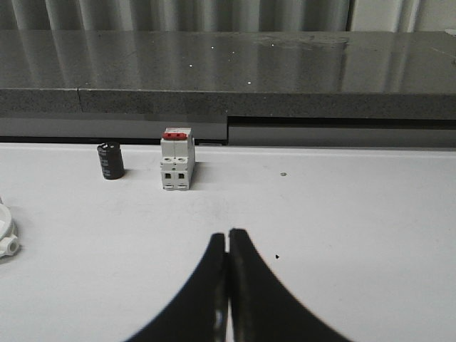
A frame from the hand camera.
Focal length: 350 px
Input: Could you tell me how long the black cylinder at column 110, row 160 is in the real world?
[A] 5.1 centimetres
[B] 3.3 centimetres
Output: A
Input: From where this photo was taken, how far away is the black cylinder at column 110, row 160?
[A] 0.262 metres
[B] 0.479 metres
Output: B
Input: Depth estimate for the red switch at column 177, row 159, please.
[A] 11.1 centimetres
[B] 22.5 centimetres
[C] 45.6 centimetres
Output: C
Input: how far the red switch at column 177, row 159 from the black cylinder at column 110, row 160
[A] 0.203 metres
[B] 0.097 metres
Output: B
